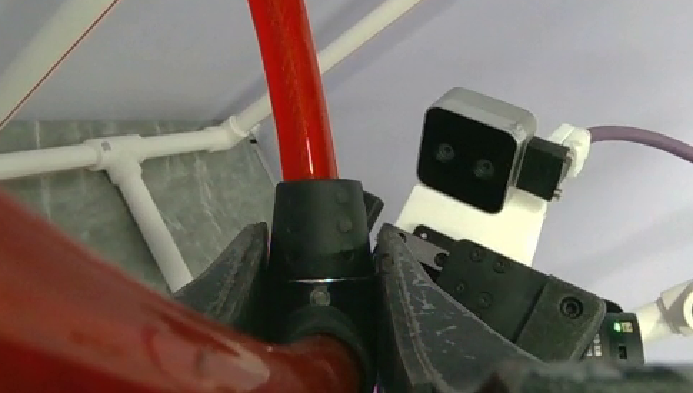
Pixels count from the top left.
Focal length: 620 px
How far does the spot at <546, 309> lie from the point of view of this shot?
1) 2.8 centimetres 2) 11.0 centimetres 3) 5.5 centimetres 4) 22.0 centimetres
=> 4
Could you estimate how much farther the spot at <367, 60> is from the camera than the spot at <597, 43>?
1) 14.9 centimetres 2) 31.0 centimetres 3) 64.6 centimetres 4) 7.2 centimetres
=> 1
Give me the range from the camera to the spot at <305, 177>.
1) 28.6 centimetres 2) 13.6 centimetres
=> 2
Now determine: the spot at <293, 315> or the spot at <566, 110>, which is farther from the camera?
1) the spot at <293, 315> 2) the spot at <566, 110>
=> 2
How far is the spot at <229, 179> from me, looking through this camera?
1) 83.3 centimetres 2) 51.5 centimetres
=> 1
